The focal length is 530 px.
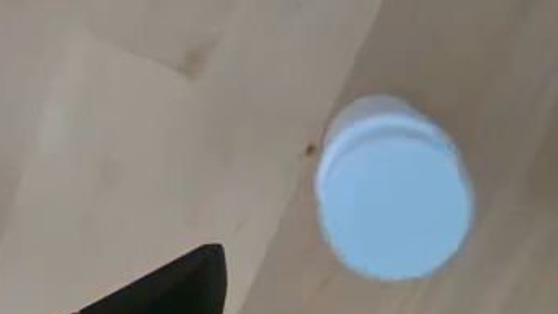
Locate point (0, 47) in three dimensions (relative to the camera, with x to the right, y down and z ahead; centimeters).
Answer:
(-9.5, -3.8, 19.8)

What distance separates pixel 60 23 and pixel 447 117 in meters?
0.138

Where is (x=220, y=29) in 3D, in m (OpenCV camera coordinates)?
(-0.019, -0.044, 0.187)

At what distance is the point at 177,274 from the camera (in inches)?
3.62

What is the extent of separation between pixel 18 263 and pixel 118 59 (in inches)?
3.53

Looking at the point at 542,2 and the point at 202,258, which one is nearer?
the point at 202,258

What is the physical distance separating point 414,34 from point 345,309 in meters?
0.107

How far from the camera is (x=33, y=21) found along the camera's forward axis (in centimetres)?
19.5

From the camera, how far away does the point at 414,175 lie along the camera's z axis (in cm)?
11.7

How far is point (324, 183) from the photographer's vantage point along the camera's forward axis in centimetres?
12.1

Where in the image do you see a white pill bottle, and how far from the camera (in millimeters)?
(395, 186), 118 millimeters

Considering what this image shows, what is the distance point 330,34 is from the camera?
7.16 inches

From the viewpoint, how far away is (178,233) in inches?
8.06

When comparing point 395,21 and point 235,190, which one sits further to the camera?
point 235,190

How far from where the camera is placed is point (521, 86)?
17.5cm

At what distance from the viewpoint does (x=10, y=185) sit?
0.688 ft

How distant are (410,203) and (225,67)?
3.77 inches

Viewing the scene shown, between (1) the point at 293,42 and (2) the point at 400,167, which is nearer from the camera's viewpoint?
(2) the point at 400,167
